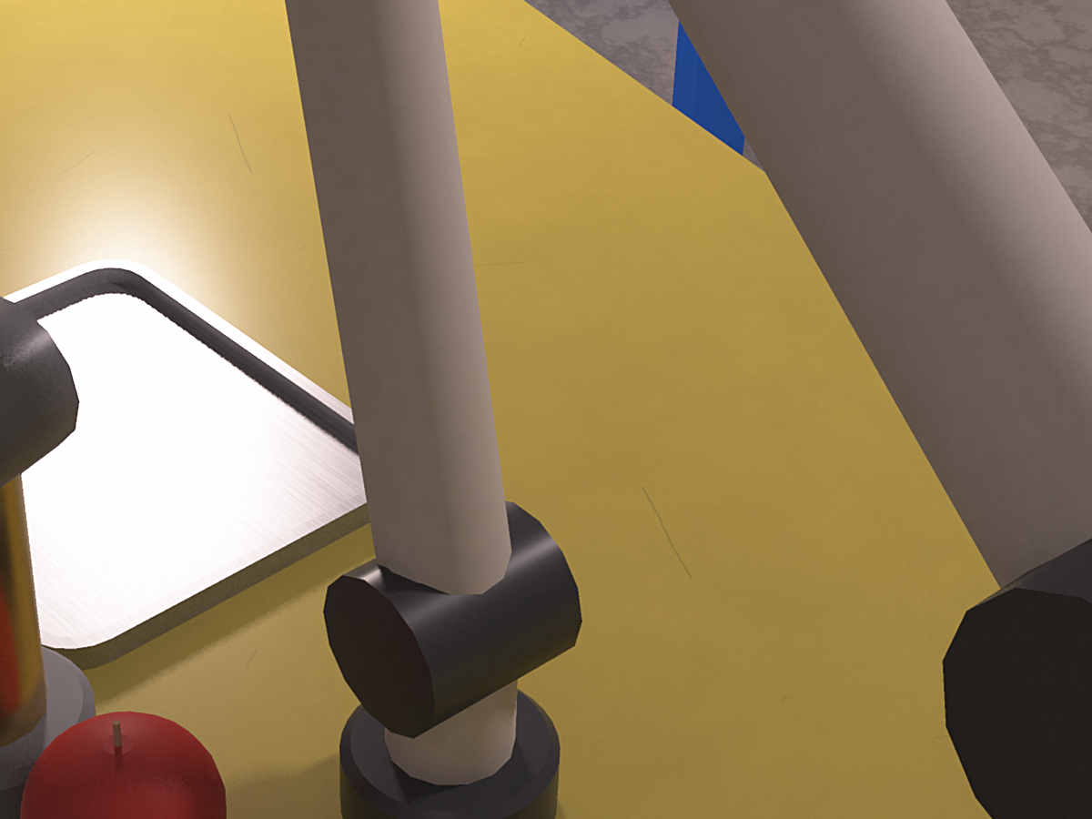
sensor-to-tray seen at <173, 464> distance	103.3 cm
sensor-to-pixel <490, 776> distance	84.3 cm
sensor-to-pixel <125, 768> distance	79.9 cm
